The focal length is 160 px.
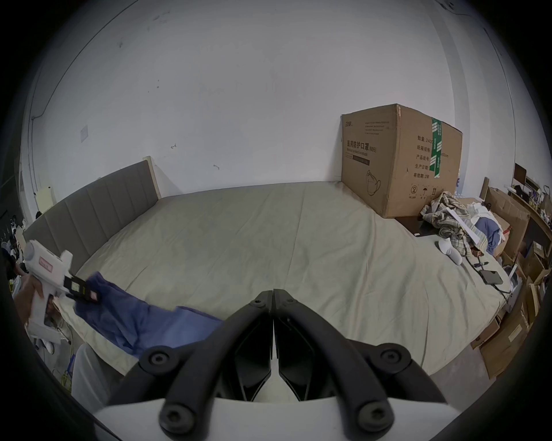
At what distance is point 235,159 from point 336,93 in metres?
0.858

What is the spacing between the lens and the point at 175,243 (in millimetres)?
564

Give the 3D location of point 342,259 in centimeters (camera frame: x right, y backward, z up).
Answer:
(19.3, -43.8, -11.2)

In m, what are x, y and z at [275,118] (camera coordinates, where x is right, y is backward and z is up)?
(-0.003, -0.948, 0.679)

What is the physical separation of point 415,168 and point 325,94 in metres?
0.758

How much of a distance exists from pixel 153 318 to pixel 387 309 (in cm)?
54.9

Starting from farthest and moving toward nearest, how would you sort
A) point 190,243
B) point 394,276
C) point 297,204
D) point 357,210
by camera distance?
1. point 297,204
2. point 357,210
3. point 190,243
4. point 394,276

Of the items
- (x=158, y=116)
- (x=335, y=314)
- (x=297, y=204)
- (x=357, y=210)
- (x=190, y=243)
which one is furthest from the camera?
(x=158, y=116)

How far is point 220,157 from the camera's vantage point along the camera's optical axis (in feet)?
3.516

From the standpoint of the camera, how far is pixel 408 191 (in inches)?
22.04

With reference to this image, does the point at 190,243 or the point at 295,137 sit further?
the point at 295,137

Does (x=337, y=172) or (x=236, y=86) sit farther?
(x=337, y=172)

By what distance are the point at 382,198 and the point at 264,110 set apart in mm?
883

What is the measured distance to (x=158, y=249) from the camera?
53.1 cm

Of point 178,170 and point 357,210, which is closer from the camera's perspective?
point 357,210

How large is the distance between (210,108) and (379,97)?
121.3cm

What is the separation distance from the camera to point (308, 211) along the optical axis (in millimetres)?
714

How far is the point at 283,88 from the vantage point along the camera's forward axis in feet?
2.758

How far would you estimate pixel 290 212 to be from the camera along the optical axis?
72.9 cm

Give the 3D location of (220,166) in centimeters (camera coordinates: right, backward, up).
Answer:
(-40.4, -110.3, 40.0)

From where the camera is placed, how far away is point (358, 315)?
0.929 ft

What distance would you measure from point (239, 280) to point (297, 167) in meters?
0.922

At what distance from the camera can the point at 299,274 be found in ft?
1.334
